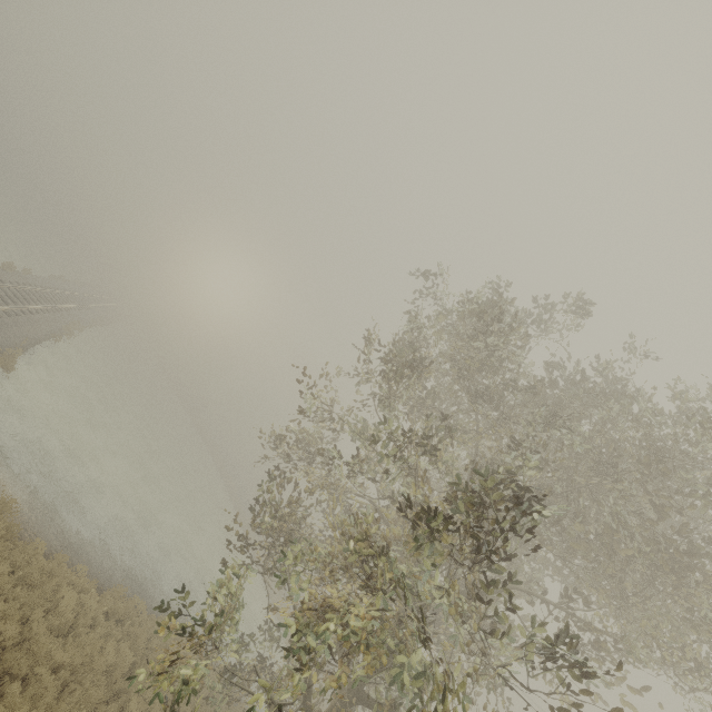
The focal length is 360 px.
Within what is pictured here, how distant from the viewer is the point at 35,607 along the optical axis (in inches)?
370

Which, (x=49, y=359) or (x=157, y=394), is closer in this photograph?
(x=49, y=359)

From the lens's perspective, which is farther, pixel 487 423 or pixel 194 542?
pixel 194 542

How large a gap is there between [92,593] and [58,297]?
30610 mm

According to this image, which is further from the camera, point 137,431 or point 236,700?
point 137,431

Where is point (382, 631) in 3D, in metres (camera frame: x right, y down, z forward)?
(0.38, 3.96, 5.12)

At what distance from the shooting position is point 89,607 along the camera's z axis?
35.8 ft

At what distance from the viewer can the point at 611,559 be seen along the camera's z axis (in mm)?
8430

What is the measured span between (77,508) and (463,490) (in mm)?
16956

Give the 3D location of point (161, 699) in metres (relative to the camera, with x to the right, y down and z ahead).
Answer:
(-2.69, 4.76, 4.93)

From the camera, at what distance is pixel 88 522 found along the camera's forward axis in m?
14.8

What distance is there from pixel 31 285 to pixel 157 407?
73.2 feet

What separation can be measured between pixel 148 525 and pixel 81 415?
8719mm

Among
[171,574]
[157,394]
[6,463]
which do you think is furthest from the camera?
[157,394]

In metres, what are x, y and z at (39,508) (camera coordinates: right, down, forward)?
(-11.23, 5.43, 12.63)

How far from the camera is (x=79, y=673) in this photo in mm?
9109

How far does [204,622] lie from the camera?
5.96 meters

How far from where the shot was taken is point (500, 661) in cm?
690

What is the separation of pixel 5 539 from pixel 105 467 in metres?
11.1

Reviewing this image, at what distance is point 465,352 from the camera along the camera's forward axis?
8508 mm

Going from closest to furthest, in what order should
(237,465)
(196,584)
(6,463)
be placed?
1. (6,463)
2. (196,584)
3. (237,465)
